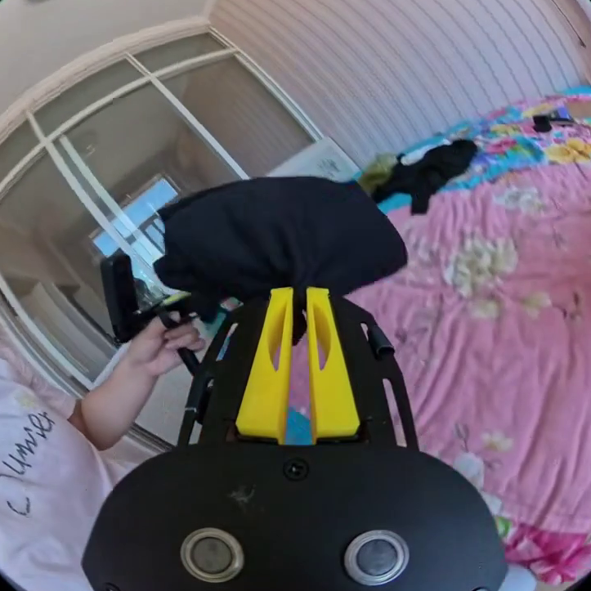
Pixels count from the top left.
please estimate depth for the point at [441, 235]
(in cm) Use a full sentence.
Relative to the camera, the point at [441, 235] sits at a depth of 59.5 centimeters.

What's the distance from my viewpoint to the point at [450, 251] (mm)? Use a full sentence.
The camera is separated from the point at [450, 251] by 533 millimeters.

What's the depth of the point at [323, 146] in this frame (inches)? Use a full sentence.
The range from the camera to the point at [323, 146] is 80.0 inches.

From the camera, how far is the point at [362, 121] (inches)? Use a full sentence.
From the lens, the point at [362, 121] is about 69.1 inches away.

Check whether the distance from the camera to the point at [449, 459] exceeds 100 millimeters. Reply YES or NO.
YES

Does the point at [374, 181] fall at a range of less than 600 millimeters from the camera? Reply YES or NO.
NO

